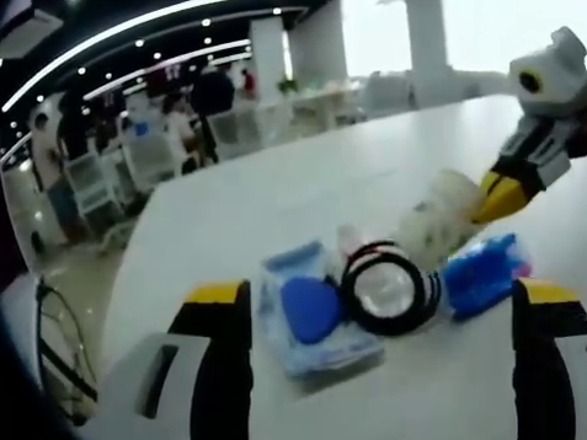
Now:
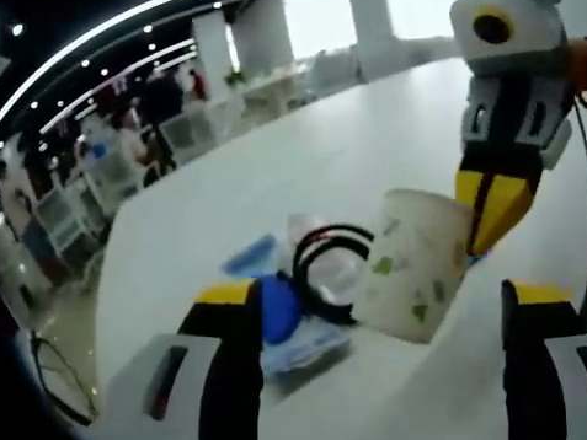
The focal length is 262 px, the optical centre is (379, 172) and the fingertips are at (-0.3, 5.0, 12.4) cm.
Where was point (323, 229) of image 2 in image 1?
[373, 244]
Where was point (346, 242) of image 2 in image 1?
[395, 259]
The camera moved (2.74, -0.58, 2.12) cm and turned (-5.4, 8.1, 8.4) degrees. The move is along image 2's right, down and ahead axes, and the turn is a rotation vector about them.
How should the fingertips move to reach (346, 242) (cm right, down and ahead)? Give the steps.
Same point in image 1: (395, 259)
Lens distortion: too large to triangulate
Depth ≈ 27.6 cm
Right of the camera ≈ -3.6 cm
Down from the camera ≈ 7.6 cm
From the fingertips = (right, down, depth) - fingertips = (-3.6, 7.6, 27.6) - (-0.3, 5.0, 12.4) = (-3.3, 2.6, 15.2) cm
Is that point where the fingertips would close? no
